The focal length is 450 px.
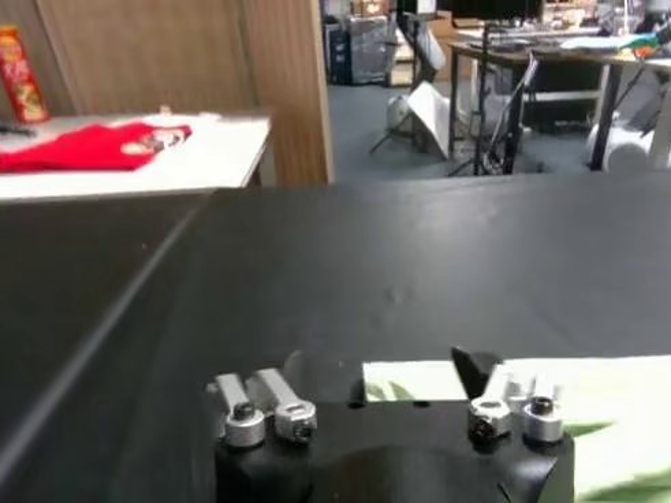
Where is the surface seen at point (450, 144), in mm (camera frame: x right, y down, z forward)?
(838, -779, 3223)

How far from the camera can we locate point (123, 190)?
0.65 meters

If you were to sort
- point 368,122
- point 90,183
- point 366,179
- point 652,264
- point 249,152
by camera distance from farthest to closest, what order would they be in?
point 368,122 → point 366,179 → point 249,152 → point 90,183 → point 652,264

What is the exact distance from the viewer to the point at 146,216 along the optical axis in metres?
0.56

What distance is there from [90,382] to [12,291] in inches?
7.11

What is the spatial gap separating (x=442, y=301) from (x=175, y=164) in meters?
0.56

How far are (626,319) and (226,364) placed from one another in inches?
11.75

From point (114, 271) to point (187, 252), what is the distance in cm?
7.0

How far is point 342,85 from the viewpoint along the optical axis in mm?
6109

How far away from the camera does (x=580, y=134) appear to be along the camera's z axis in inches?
135.46

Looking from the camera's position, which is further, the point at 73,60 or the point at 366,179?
the point at 366,179

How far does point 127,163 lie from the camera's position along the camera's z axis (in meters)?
0.72

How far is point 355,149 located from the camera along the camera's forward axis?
352.3cm

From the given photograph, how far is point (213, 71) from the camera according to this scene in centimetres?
130.6

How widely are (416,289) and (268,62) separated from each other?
0.98 m

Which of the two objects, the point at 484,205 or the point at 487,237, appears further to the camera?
the point at 484,205

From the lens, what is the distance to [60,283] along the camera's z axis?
43.4 cm

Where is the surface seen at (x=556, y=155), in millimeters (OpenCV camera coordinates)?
(1558, -677, 3061)

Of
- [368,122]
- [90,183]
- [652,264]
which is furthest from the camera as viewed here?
[368,122]

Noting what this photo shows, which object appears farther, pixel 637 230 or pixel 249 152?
pixel 249 152

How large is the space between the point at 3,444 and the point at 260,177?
0.95 meters

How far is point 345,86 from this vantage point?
596.9 centimetres

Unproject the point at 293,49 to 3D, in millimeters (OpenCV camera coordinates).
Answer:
(-93, -446, 1002)
